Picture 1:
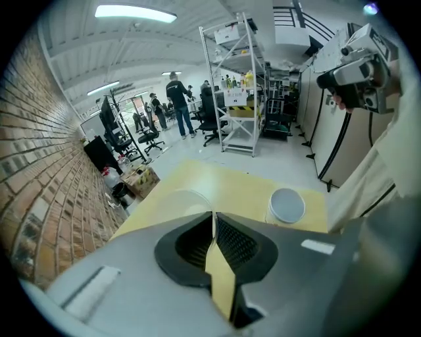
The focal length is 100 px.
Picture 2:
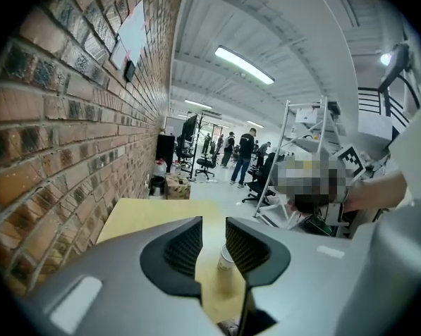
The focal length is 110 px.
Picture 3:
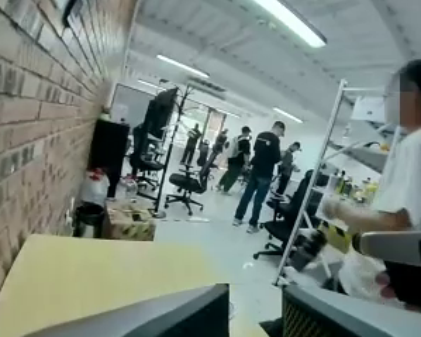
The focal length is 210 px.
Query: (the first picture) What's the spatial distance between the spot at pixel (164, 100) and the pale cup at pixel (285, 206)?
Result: 5.36 m
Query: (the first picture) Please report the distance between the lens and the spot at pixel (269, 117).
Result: 1.67 m, roughly.
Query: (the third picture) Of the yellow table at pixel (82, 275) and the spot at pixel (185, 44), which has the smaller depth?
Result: The yellow table at pixel (82, 275), by the look of it.
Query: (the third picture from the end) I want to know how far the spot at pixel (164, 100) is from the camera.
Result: Somewhere near 3.87 m.
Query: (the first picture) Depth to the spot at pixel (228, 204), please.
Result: Roughly 0.28 m from the viewpoint.
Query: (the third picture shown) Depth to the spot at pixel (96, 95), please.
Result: 1.79 m or so.
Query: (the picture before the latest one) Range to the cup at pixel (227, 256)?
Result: Around 0.26 m.
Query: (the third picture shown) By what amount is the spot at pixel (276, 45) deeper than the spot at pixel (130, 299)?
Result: Depth difference is 2.19 m.
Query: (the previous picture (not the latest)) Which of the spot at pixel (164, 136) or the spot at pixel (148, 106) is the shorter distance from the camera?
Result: The spot at pixel (148, 106), by the look of it.
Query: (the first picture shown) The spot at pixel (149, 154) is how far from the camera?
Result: Close to 2.33 m.
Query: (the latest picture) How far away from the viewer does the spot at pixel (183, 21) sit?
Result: About 3.18 m.
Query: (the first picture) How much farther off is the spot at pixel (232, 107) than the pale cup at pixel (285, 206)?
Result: by 1.19 m
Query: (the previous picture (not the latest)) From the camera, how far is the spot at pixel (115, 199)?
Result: Looks like 0.45 m.
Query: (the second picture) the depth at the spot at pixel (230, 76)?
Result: Looks like 2.02 m.
